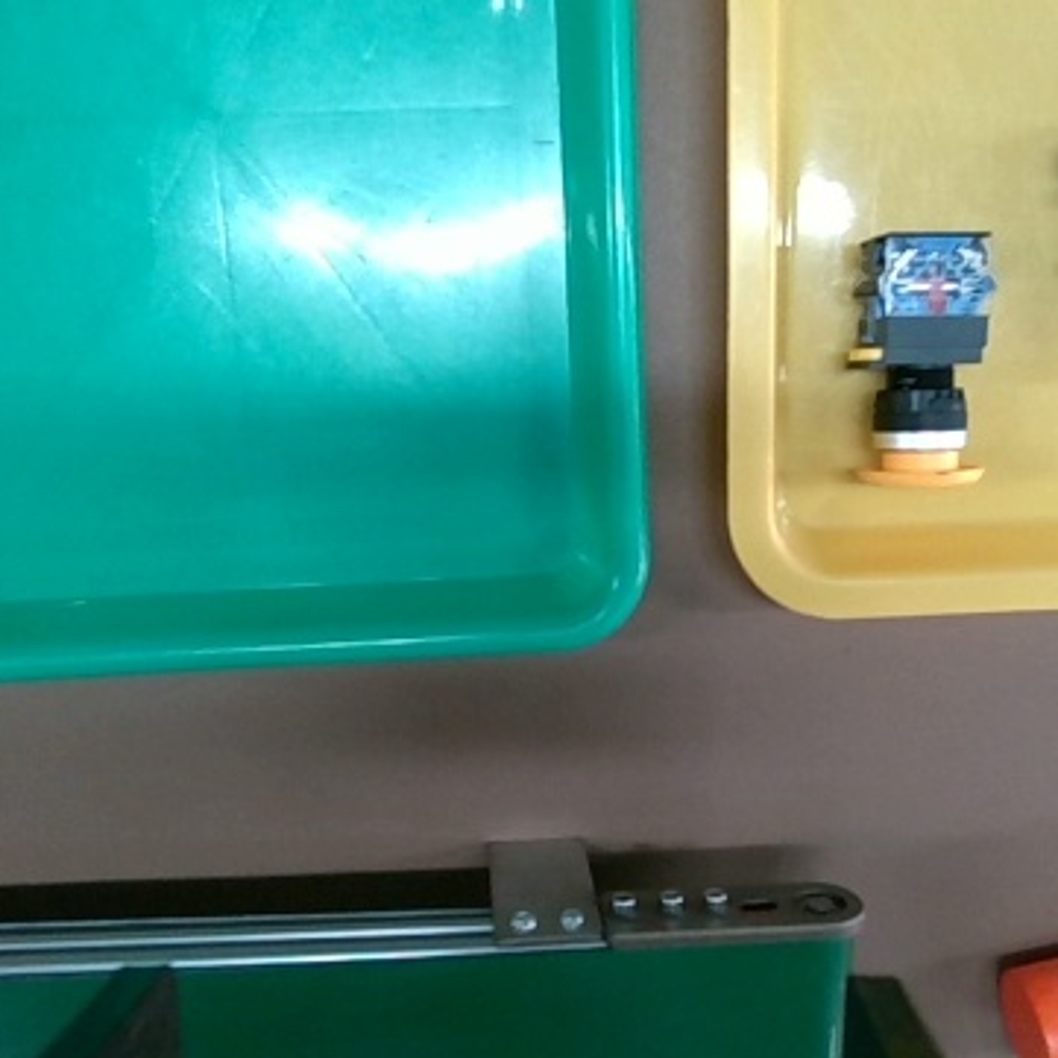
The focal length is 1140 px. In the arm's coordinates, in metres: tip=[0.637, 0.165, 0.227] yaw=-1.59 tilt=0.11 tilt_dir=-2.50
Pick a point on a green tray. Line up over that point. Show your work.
Green tray: pixel (194, 212)
Going straight down, the gripper lands at: (512, 647)
Offset right in the image ≈ -0.095 m
Offset up in the image ≈ 0.137 m
Image right, in the arm's axes = (cos(yaw), sin(yaw)) = (cos(-1.59), sin(-1.59)) = (-0.019, -1.000)
Image up, in the arm's axes = (-sin(yaw), cos(yaw)) = (1.000, -0.019)
Move = offset right · image right + offset up · image up = -0.095 · (-0.019, -1.000) + 0.137 · (1.000, -0.019) = (0.139, 0.092) m
Target = tip + move = (0.637, 0.165) + (0.139, 0.092) = (0.776, 0.257) m
Distance to move = √(0.139² + 0.092²) = 0.167 m
Lined up before moving (within 0.02 m)? 0.167 ≥ 0.02, so no
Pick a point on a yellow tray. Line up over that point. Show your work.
Yellow tray: pixel (930, 36)
Going straight down, the gripper lands at: (512, 647)
Offset right in the image ≈ 0.135 m
Offset up in the image ≈ 0.189 m
Image right, in the arm's axes = (cos(yaw), sin(yaw)) = (cos(-1.59), sin(-1.59)) = (-0.019, -1.000)
Image up, in the arm's axes = (-sin(yaw), cos(yaw)) = (1.000, -0.019)
Move = offset right · image right + offset up · image up = 0.135 · (-0.019, -1.000) + 0.189 · (1.000, -0.019) = (0.186, -0.139) m
Target = tip + move = (0.637, 0.165) + (0.186, -0.139) = (0.823, 0.026) m
Distance to move = √(0.186² + (-0.139)²) = 0.232 m
Lined up before moving (within 0.02 m)? 0.232 ≥ 0.02, so no
